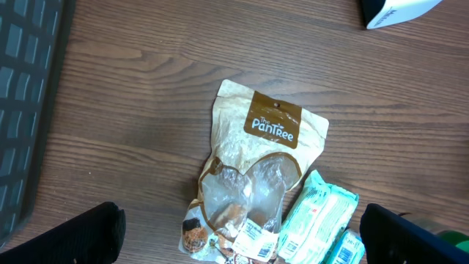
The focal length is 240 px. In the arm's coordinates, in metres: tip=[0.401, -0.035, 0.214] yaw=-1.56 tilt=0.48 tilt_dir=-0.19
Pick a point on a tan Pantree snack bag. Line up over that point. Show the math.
Tan Pantree snack bag: pixel (269, 133)
Going straight down, the gripper lands at: (217, 162)
Offset right in the picture ≈ 0.060 m
Offset up in the picture ≈ 0.035 m
Picture right, in the arm's axes = (cos(yaw), sin(yaw)) = (cos(-1.56), sin(-1.56)) = (0.011, -1.000)
Picture up, in the arm's axes = (-sin(yaw), cos(yaw)) = (1.000, 0.011)
Move = offset right * picture right + offset up * picture up = 0.060 * (0.011, -1.000) + 0.035 * (1.000, 0.011) = (0.036, -0.060) m
Target = tip + move = (0.401, -0.035) + (0.036, -0.060) = (0.437, -0.095) m
Distance to move = sqrt(0.036^2 + (-0.060)^2) = 0.070 m
Lined up before the move (within 0.02 m)? 0.070 >= 0.02, so no
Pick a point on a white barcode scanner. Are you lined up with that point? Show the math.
White barcode scanner: pixel (385, 12)
Going straight down, the gripper lands at: (217, 162)
Offset right in the picture ≈ 0.199 m
Offset up in the picture ≈ 0.184 m
Picture right, in the arm's axes = (cos(yaw), sin(yaw)) = (cos(-1.56), sin(-1.56)) = (0.011, -1.000)
Picture up, in the arm's axes = (-sin(yaw), cos(yaw)) = (1.000, 0.011)
Move = offset right * picture right + offset up * picture up = 0.199 * (0.011, -1.000) + 0.184 * (1.000, 0.011) = (0.186, -0.197) m
Target = tip + move = (0.401, -0.035) + (0.186, -0.197) = (0.587, -0.232) m
Distance to move = sqrt(0.186^2 + (-0.197)^2) = 0.271 m
Lined up (within 0.02 m)? 0.271 >= 0.02, so no
